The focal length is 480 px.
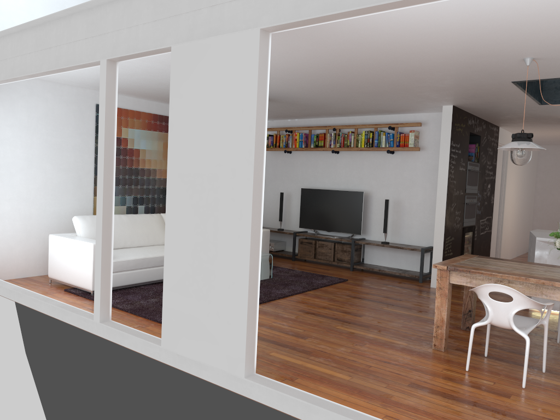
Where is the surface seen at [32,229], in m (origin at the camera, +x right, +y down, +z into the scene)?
(-3.15, 0.25, 6.18)

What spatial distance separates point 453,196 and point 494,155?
6.89 ft

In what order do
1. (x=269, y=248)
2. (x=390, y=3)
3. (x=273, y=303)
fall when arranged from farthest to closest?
(x=269, y=248) > (x=273, y=303) > (x=390, y=3)

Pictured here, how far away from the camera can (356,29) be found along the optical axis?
3.55 m

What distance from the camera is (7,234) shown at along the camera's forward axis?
5.94 m

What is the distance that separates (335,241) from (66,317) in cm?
475

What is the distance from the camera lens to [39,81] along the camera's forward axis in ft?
20.0

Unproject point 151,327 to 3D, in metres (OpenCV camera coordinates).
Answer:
(-1.16, 1.06, 4.39)

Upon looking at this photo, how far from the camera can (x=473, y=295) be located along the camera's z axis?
4717 mm

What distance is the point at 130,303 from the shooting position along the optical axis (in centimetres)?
508

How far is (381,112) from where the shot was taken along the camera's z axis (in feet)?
24.7

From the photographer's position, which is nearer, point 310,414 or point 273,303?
point 310,414

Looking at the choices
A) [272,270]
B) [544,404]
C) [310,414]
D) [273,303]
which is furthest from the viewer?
[272,270]

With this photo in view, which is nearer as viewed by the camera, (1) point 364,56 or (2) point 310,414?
(2) point 310,414

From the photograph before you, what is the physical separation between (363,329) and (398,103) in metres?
3.33

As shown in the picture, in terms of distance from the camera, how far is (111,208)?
3.91 meters

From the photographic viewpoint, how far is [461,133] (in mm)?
6882

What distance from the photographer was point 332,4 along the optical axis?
264cm

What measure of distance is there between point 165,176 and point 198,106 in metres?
4.81

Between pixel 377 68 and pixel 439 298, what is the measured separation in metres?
2.23

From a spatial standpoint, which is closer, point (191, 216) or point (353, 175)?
point (191, 216)

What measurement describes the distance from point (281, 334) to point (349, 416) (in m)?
1.86

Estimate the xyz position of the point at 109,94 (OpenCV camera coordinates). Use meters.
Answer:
(-1.34, -0.91, 3.82)
